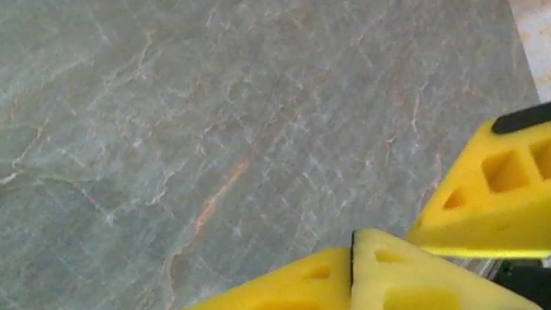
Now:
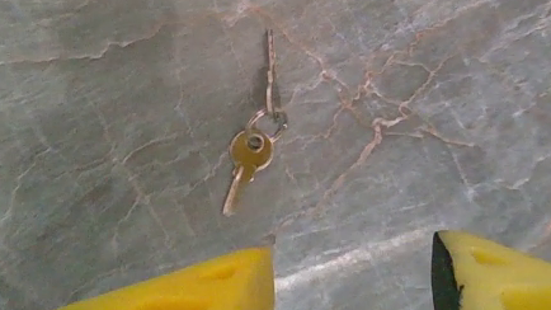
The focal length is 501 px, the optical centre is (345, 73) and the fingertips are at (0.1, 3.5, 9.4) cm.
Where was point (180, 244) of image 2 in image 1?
out of view
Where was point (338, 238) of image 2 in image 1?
out of view
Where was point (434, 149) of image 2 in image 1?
[60, 191]
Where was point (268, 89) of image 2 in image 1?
out of view
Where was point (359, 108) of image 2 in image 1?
out of view
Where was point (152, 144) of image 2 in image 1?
out of view
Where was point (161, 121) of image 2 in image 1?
out of view
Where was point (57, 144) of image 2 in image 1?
out of view
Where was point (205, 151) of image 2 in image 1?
out of view
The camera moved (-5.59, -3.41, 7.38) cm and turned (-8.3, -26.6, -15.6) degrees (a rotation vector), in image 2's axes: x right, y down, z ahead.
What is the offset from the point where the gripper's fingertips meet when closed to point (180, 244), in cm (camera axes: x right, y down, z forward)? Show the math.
Same point in image 1: out of view, so can't triangulate
Depth by eye: about 16.3 cm
Right of the camera = (x - centre x) * depth / focal length = (180 - 345) * 16.3 / 501 = -5.4 cm
Down from the camera = (y - centre y) * depth / focal length = (244 - 73) * 16.3 / 501 = 5.6 cm
Offset = (right, down, depth) - fingertips = (-5.4, 5.6, 16.3) - (0.1, 3.5, 9.4) = (-5.5, 2.1, 6.9) cm
Would closing now pinch that exact spot? no
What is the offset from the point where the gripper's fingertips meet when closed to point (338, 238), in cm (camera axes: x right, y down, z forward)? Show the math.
Same point in image 1: out of view, so can't triangulate
Depth by eye: about 18.6 cm
Right of the camera = (x - centre x) * depth / focal length = (338 - 345) * 18.6 / 501 = -0.3 cm
Down from the camera = (y - centre y) * depth / focal length = (238 - 73) * 18.6 / 501 = 6.1 cm
Offset = (right, down, depth) - fingertips = (-0.3, 6.1, 18.6) - (0.1, 3.5, 9.4) = (-0.4, 2.6, 9.2) cm
Would closing now pinch that exact spot? no
